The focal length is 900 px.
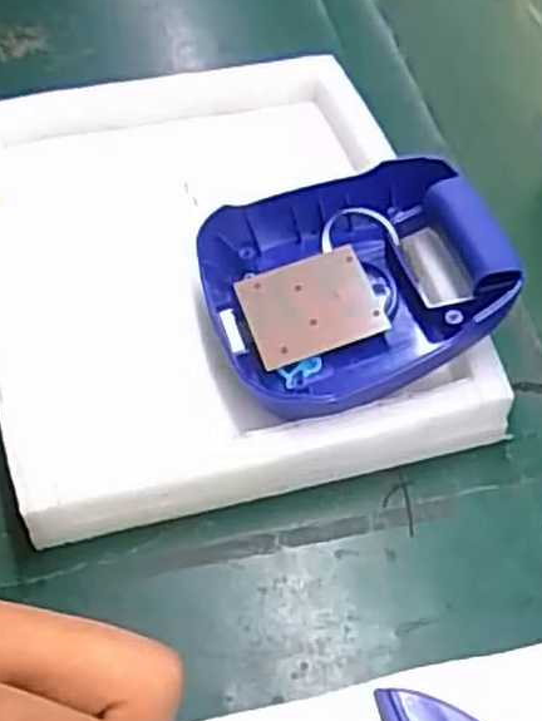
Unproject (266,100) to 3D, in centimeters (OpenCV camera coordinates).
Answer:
(-0.1, -19.8, 71.8)

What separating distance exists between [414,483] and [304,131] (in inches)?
12.90

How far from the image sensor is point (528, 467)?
0.534 metres

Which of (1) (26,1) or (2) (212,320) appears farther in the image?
(1) (26,1)

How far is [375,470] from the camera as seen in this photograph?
1.732 ft

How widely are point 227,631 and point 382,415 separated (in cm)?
14.6

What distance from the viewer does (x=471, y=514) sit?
51.2cm

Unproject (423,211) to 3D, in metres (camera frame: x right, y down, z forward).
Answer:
(0.099, -0.093, 0.579)

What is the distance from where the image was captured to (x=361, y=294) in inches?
21.59

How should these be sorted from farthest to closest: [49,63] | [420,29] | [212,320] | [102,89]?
[420,29] > [49,63] > [102,89] > [212,320]

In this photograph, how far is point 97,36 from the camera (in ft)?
2.647

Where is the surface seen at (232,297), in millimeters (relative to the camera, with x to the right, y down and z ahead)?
(-23, -37, 570)

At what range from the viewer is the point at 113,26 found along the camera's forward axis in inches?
32.97

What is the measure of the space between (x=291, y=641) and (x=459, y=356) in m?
0.193

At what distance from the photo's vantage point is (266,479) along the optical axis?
0.499m

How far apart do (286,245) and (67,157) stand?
198 mm

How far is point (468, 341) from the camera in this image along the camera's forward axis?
1.687 feet

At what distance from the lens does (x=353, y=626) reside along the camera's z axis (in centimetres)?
46.9

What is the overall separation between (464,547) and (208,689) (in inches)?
6.40

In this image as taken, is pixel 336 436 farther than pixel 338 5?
No

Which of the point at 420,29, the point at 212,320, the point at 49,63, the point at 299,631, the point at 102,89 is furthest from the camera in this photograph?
the point at 420,29

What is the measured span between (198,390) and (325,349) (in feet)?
0.265

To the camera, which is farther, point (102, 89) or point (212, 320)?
point (102, 89)
